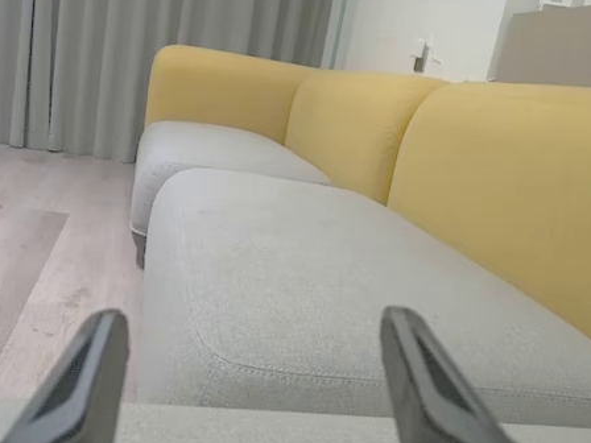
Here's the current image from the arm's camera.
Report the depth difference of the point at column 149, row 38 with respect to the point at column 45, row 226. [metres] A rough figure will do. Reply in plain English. The difference in camera distance, the point at column 149, row 38 minus the point at column 45, row 226, is 1.4 meters.
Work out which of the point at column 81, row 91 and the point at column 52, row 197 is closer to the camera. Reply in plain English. Weighing the point at column 81, row 91 against the point at column 52, row 197 for camera distance, the nearer is the point at column 52, row 197.
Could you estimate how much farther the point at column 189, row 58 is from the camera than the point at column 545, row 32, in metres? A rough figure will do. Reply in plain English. Along the optical axis, the point at column 189, row 58 lies beyond the point at column 545, row 32 by 1.1 meters.
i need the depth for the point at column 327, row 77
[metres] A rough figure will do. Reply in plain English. The range from the camera to the point at column 327, row 77 is 2.4 meters.
